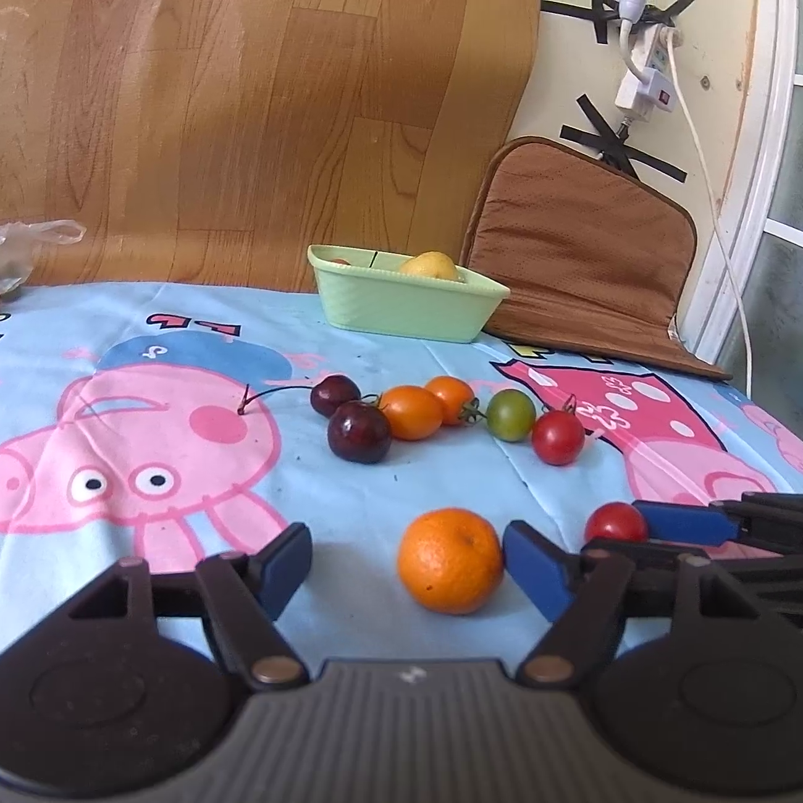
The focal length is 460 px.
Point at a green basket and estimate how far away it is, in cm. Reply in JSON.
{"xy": [401, 309], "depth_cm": 36.0}
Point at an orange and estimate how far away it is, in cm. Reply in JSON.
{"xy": [451, 559], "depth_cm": 14.0}
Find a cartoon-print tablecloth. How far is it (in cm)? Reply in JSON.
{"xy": [340, 495], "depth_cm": 19.3}
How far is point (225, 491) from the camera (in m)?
0.178
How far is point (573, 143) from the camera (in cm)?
47.6
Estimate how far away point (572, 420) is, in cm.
24.3
